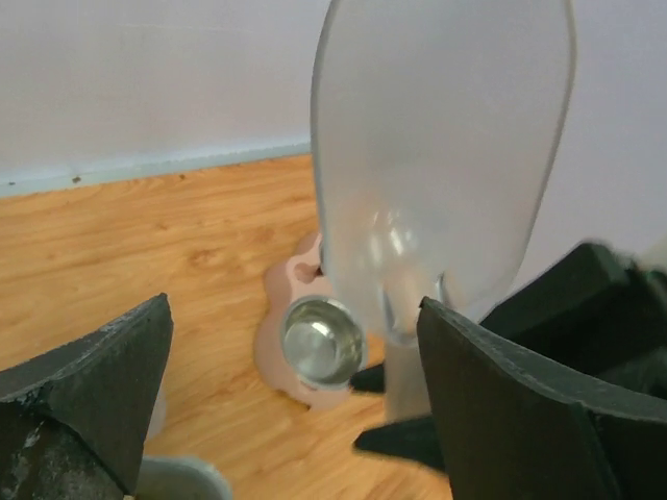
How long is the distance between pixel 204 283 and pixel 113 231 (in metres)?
0.143

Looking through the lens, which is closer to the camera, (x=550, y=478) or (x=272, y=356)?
(x=550, y=478)

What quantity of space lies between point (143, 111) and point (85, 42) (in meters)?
0.134

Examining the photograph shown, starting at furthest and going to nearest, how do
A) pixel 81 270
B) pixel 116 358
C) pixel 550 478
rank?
pixel 81 270 → pixel 116 358 → pixel 550 478

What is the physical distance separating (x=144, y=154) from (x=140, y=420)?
0.625 meters

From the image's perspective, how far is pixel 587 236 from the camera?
68.1 centimetres

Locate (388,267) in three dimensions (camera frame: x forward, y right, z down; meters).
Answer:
(0.162, 0.019, 0.006)

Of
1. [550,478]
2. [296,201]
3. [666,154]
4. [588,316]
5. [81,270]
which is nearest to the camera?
[550,478]

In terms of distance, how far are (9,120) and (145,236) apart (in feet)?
0.691

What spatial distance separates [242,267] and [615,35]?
22.76 inches

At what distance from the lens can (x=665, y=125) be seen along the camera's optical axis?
582mm

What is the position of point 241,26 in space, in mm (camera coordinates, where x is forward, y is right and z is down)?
(557, -116, -280)

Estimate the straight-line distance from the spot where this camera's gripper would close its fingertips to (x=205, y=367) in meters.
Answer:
0.462

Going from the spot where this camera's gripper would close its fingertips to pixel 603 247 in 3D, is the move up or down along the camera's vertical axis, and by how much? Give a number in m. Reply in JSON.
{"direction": "up", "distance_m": 0.020}

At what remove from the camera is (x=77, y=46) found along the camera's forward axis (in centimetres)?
45.9

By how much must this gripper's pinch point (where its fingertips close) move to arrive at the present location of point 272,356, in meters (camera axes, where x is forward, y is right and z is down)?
(0.434, -0.067, 0.121)

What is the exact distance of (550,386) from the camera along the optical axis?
0.083 metres

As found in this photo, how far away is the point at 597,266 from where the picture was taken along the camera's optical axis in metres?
0.174

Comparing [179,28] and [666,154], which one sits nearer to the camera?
[179,28]

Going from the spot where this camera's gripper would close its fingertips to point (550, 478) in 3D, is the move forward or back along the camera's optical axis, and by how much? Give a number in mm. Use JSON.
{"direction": "back", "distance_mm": 73}

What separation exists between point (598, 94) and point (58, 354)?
711 mm

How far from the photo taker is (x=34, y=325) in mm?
490

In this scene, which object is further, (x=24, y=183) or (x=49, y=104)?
(x=24, y=183)

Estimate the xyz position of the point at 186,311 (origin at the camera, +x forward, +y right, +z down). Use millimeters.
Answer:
(588, -198, 83)

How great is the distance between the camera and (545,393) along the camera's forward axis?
3.12 inches

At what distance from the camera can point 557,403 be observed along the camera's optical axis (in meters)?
0.075

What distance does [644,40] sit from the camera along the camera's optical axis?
575mm
